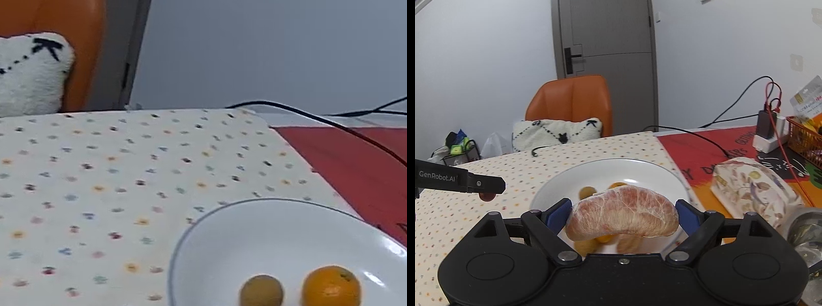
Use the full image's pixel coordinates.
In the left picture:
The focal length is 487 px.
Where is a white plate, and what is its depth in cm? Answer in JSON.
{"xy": [224, 229], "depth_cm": 31.5}
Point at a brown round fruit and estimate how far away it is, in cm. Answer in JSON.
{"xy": [262, 296], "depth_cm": 28.2}
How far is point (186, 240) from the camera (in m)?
0.286
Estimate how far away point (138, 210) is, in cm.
36.0
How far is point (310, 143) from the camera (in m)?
0.531
